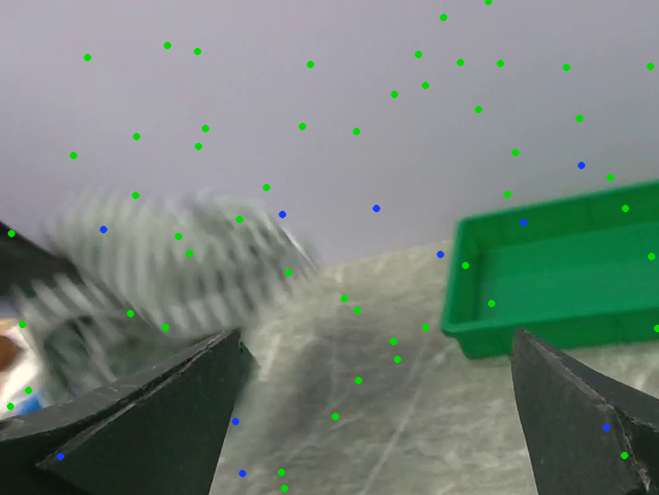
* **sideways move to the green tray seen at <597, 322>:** 0.22 m to the right.
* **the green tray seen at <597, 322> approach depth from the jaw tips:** 0.20 m.
